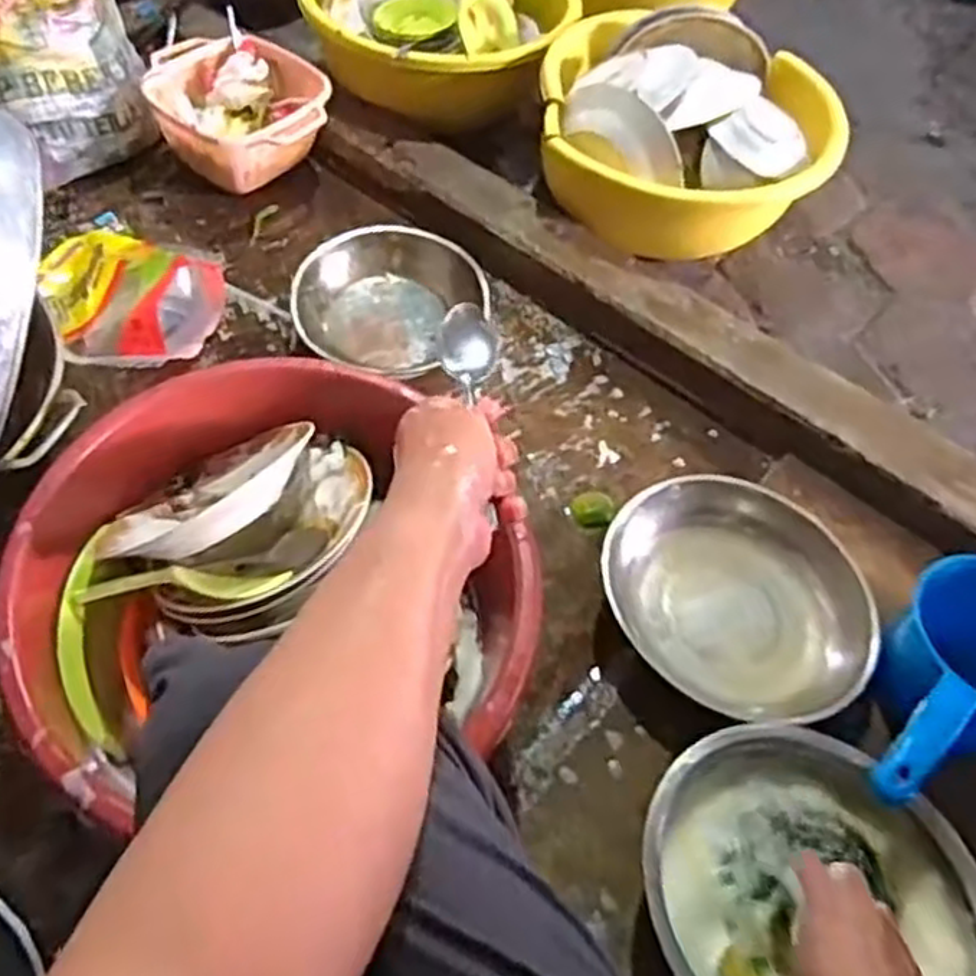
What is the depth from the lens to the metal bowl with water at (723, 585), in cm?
84.0
